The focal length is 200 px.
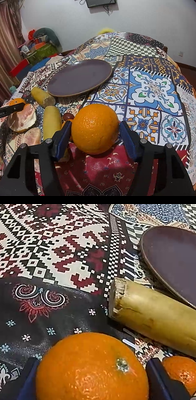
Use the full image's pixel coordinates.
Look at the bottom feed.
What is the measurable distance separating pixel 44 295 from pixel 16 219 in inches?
5.52

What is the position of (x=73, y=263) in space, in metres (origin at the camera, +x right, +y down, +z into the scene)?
(-0.023, -0.037, 0.187)

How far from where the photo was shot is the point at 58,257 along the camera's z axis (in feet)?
0.615

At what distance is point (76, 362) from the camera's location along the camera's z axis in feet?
0.289

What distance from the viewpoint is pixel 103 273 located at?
0.628 feet

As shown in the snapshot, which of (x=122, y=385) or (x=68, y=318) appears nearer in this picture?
(x=122, y=385)

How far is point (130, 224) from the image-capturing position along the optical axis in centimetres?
30.7

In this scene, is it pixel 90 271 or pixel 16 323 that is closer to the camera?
pixel 16 323

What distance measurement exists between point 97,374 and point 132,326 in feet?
0.249

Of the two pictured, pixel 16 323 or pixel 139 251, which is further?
pixel 139 251

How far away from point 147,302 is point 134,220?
238mm

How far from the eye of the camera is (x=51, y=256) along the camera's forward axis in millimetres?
187

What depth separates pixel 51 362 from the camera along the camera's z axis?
0.092 metres

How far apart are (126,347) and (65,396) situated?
4.1cm

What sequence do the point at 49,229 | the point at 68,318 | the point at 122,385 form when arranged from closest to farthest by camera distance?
the point at 122,385 → the point at 68,318 → the point at 49,229

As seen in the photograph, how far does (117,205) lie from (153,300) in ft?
0.831

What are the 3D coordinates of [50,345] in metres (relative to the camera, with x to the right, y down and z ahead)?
(-0.032, 0.029, 0.131)

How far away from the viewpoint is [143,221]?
0.340m

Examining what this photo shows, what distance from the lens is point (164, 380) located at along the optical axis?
8.7 centimetres

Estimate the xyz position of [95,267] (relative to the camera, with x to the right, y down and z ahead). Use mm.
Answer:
(-2, -34, 193)

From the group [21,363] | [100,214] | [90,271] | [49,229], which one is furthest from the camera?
[100,214]

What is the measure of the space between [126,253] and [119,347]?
5.83 inches

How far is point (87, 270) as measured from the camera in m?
0.187
